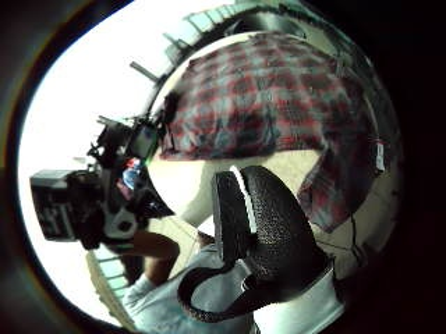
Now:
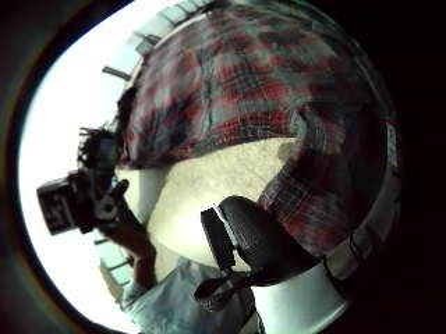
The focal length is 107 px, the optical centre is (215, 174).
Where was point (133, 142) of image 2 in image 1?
[181, 136]
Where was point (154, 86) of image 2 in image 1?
[209, 94]
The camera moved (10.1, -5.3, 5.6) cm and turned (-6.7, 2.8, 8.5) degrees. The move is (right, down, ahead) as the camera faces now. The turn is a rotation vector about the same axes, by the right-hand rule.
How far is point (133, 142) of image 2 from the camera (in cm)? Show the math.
In image 1: (181, 136)
Lens distortion: too large to triangulate
Depth by eye ≈ 27.1 cm
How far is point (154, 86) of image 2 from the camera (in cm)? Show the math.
In image 1: (209, 94)
Lens distortion: too large to triangulate
Depth by eye ≈ 23.1 cm
